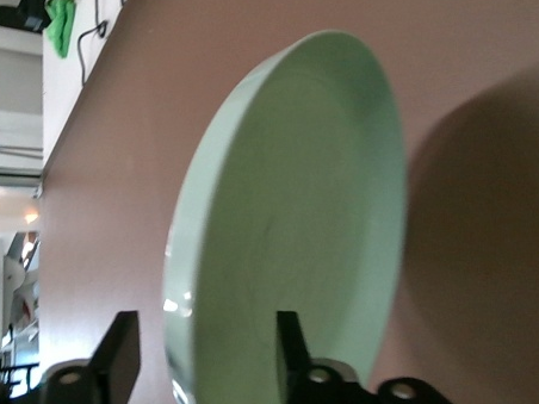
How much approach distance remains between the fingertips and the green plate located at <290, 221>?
Roughly 0.8 in ahead of the tips.
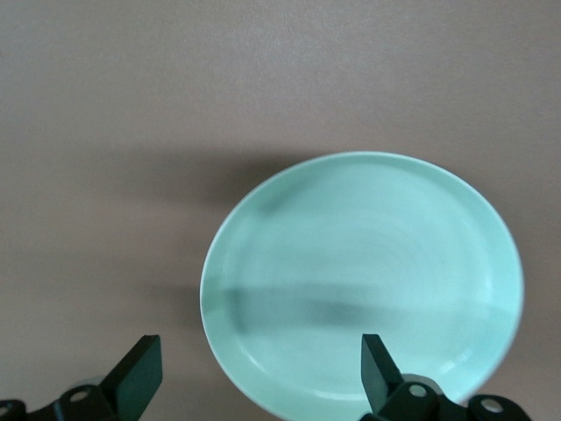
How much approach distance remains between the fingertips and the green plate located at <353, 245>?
Roughly 1.8 in ahead of the tips.
